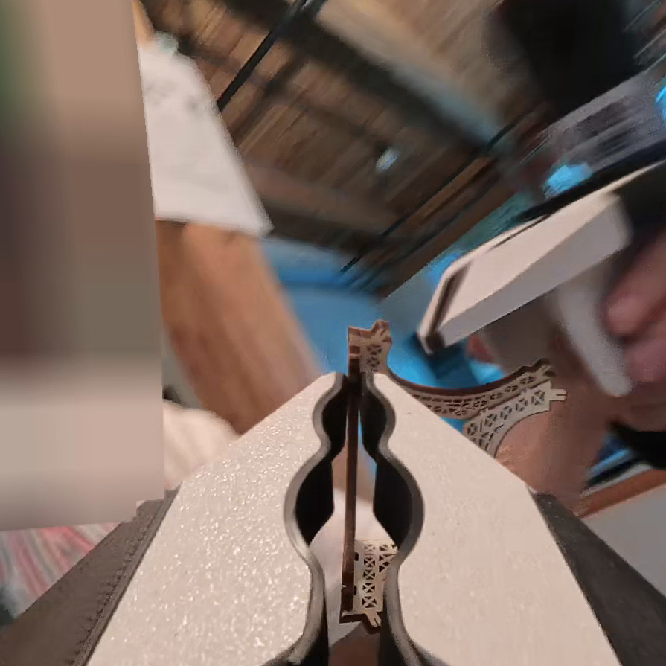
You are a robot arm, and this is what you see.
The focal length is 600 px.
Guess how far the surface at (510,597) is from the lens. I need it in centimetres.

7.1

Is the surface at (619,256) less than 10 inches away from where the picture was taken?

yes

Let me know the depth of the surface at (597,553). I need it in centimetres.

7.8

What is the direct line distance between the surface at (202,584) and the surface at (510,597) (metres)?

0.040

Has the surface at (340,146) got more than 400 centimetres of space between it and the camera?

yes

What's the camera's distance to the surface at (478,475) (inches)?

3.7

